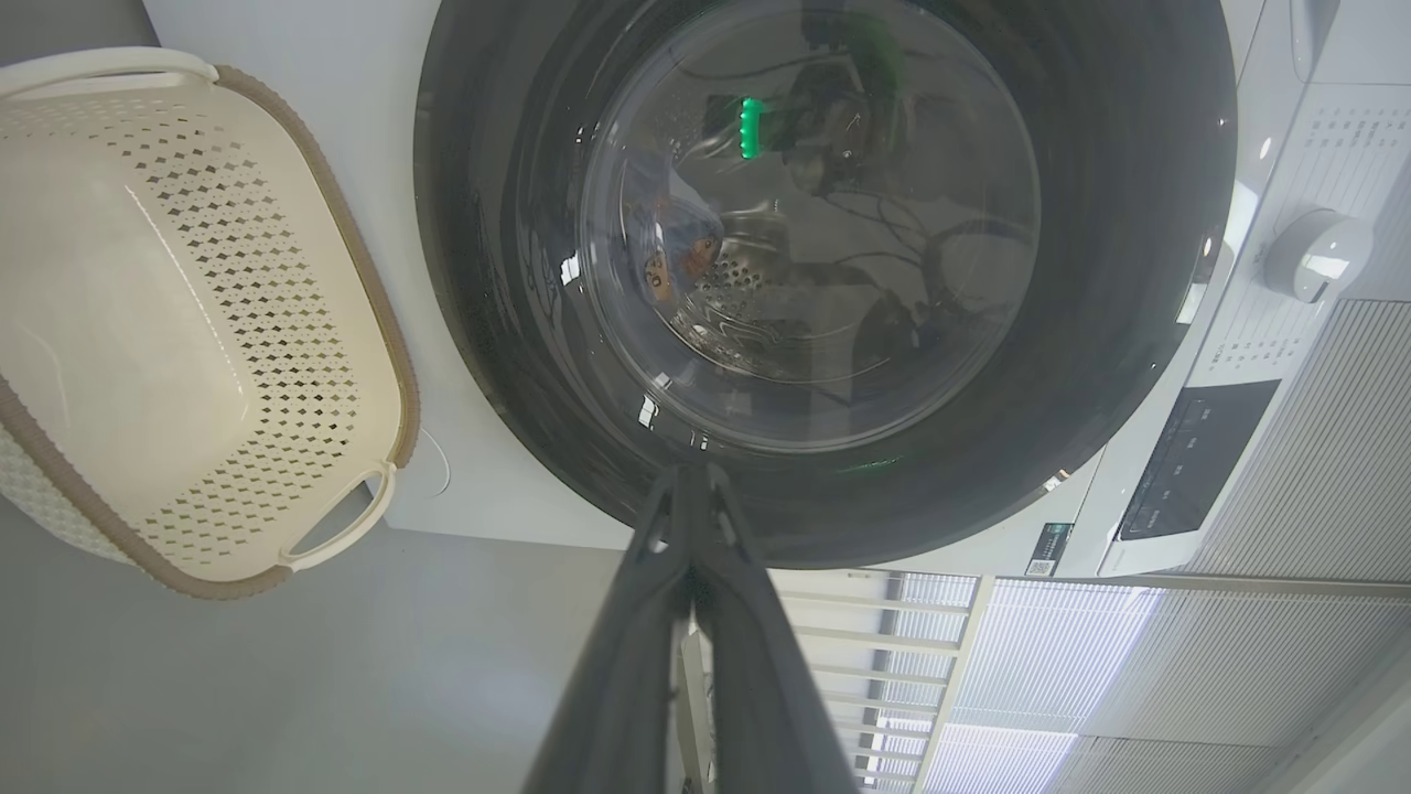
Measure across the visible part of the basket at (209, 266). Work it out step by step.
Physical size ≈ 29.6 cm
Endpoints: (209, 64), (209, 598)
Size in pixels = 598 − 64 = 534 px
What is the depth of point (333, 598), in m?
0.516
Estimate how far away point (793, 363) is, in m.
0.385
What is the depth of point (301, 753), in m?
0.475
